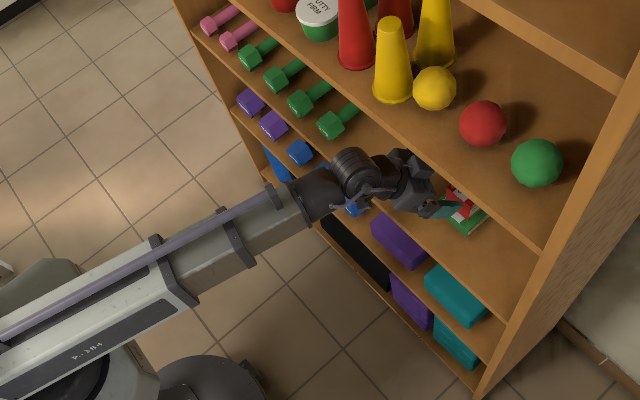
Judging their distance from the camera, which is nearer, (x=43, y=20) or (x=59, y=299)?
(x=59, y=299)

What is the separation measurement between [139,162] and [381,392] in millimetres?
1338

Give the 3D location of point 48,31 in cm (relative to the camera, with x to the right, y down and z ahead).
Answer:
(-137.4, -85.3, 278.2)

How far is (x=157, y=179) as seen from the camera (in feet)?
7.311

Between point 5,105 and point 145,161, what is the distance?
855 mm

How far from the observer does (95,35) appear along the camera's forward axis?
8.886 ft

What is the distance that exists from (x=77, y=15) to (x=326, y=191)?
8.269 ft

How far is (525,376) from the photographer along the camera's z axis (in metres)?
1.654

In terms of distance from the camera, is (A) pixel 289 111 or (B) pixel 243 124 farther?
(B) pixel 243 124

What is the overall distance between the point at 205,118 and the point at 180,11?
38.16 inches

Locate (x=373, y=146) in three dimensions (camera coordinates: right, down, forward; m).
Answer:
(0.115, -0.115, 1.177)

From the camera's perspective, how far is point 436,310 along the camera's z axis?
4.362ft

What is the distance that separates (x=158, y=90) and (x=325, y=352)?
4.616 feet

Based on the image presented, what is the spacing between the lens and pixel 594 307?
4.706 feet

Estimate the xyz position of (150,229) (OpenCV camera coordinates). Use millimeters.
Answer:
(-654, 114, 2120)

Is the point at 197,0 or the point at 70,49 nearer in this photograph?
the point at 197,0

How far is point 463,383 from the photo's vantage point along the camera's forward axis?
5.490ft

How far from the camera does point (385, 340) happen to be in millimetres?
1773

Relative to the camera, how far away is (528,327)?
1041 millimetres

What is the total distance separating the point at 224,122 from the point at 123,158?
0.451 meters

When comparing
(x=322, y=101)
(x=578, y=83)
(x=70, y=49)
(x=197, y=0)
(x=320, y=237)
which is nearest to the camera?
(x=578, y=83)

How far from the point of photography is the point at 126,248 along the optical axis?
2.097 meters

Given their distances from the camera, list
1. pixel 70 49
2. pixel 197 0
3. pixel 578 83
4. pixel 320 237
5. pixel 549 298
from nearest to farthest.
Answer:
pixel 578 83 → pixel 549 298 → pixel 197 0 → pixel 320 237 → pixel 70 49
